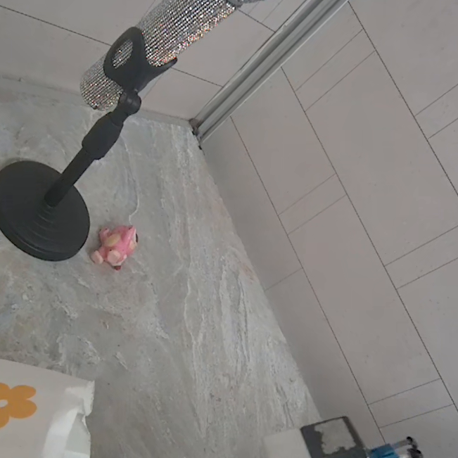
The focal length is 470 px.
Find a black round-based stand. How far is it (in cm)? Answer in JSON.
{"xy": [40, 211], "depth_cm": 50.9}
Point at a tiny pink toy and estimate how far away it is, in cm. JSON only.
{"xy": [115, 237], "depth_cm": 55.5}
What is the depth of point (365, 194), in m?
0.733
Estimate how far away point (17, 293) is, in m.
0.468
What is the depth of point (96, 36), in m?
0.620
